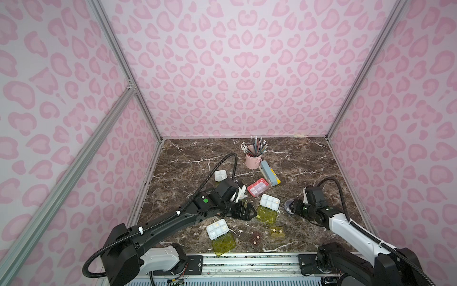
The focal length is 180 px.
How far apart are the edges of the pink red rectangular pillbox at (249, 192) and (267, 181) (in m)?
0.121
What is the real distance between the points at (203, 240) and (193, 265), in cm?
10.3
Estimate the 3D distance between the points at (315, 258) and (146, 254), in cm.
66.5
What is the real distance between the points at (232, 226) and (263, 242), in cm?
16.0
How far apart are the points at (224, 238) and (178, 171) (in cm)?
47.5
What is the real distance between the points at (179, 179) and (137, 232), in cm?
61.3
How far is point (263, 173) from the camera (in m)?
1.033
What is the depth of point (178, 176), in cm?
104.4
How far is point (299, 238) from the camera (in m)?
0.822
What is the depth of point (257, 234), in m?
0.826
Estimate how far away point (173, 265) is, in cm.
62.1
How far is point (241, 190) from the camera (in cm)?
72.4
